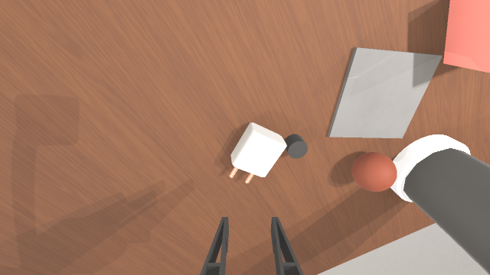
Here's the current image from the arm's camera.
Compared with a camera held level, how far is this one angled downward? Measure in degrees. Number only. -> 60
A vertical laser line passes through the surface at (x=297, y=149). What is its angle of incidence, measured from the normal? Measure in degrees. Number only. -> 0
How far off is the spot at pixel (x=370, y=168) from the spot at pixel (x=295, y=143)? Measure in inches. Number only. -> 3.2
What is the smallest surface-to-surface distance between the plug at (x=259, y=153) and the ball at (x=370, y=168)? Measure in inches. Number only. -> 3.4
